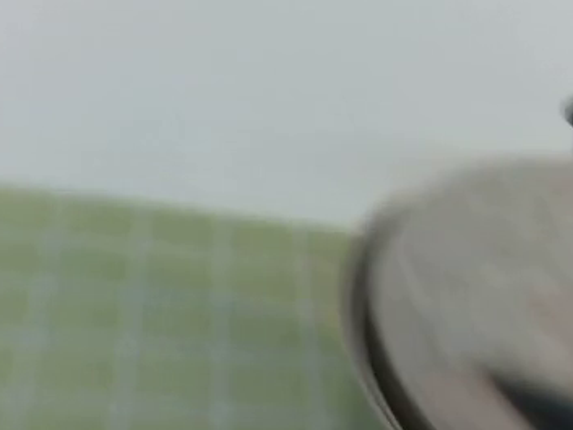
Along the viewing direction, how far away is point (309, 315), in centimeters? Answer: About 56.3 cm from the camera.
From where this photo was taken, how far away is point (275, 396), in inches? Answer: The camera is 19.9 in from point (275, 396).
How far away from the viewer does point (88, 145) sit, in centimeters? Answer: Somewhere near 59.4 cm.
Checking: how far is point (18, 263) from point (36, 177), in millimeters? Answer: 66 mm or so.
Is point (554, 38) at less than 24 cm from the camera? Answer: nope
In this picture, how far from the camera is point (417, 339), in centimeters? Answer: 33.3 cm from the camera.
